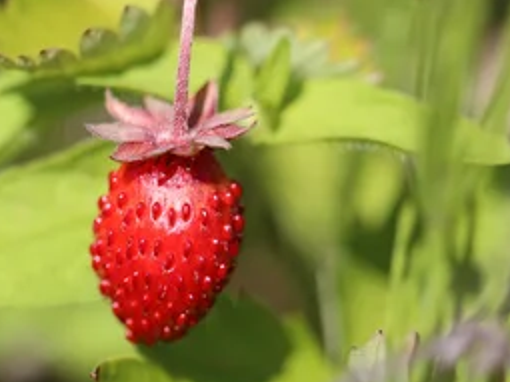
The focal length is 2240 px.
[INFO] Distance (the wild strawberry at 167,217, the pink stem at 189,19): 1.4 cm
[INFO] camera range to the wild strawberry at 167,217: 15.3 cm
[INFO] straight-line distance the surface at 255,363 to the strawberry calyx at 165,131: 2.2 cm
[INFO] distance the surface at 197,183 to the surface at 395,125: 1.6 cm
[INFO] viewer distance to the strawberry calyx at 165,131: 15.6 cm
